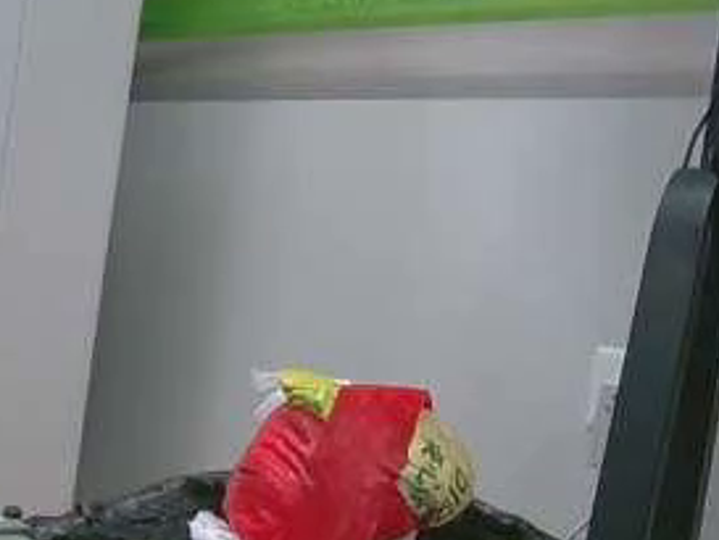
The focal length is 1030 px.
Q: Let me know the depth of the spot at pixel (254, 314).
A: The depth is 1323mm.
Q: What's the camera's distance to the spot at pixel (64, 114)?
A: Estimated at 1052mm.
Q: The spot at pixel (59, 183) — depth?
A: Approximately 1053mm.
